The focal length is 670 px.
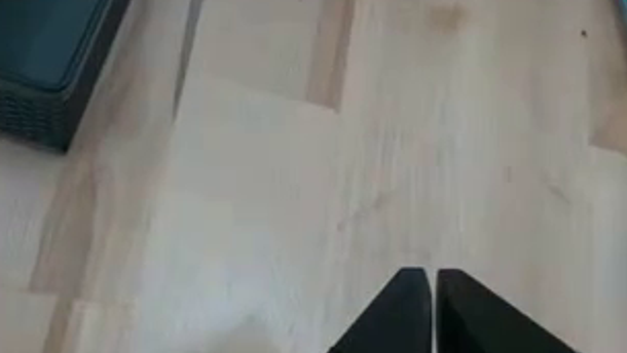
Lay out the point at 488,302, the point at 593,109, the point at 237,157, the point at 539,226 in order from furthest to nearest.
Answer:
the point at 593,109 > the point at 539,226 > the point at 237,157 > the point at 488,302

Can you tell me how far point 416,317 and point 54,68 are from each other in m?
0.12

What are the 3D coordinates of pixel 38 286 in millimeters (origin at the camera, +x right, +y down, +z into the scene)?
(-62, 25, 156)

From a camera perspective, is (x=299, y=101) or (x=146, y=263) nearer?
(x=146, y=263)

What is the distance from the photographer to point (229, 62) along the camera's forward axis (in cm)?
18.6

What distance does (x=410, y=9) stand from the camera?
0.689ft

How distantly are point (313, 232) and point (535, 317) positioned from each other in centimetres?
7.2

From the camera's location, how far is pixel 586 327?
0.20m

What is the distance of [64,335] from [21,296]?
0.51 inches

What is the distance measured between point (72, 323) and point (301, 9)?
0.347 feet

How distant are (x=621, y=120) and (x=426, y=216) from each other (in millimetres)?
88

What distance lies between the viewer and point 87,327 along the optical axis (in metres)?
0.16

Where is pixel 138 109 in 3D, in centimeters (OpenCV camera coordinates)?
(-4.4, -1.7, 17.5)

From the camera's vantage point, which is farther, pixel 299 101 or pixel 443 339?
pixel 299 101

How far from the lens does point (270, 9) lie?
0.20 meters

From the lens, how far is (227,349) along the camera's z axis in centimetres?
16.4

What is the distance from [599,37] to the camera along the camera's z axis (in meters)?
0.23

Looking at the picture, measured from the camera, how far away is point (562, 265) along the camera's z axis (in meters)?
0.20

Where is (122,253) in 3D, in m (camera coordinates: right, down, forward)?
(-0.045, 0.018, 0.163)

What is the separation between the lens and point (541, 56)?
221 mm

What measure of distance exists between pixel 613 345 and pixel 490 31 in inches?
4.25

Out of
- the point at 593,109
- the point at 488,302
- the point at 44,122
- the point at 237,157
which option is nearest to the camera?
the point at 488,302

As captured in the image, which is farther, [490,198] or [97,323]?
[490,198]
